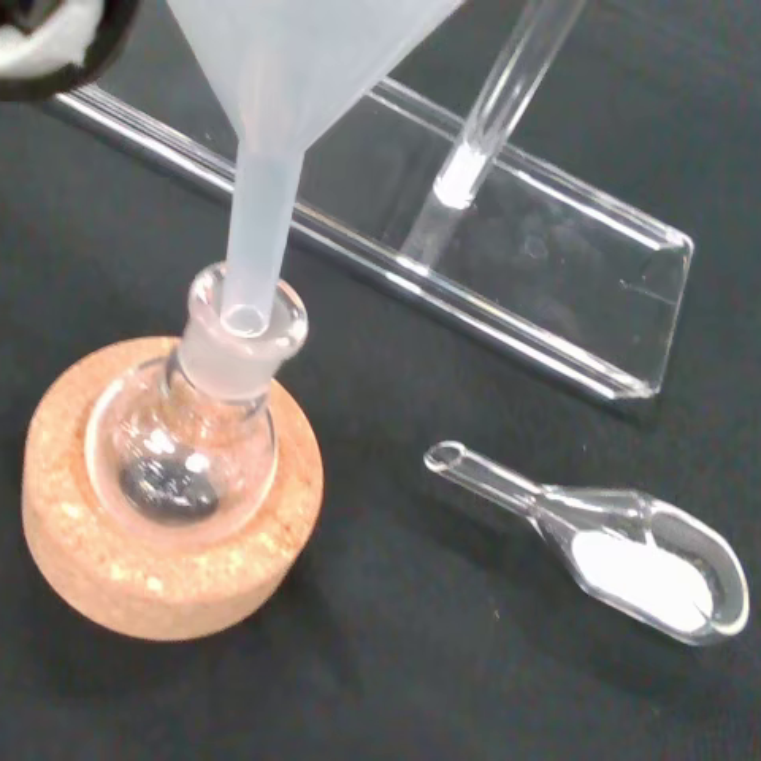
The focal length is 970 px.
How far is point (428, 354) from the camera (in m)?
0.34
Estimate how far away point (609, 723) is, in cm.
27.9
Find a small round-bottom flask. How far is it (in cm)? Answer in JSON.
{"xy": [181, 455], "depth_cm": 23.6}
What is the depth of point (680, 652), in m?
0.30
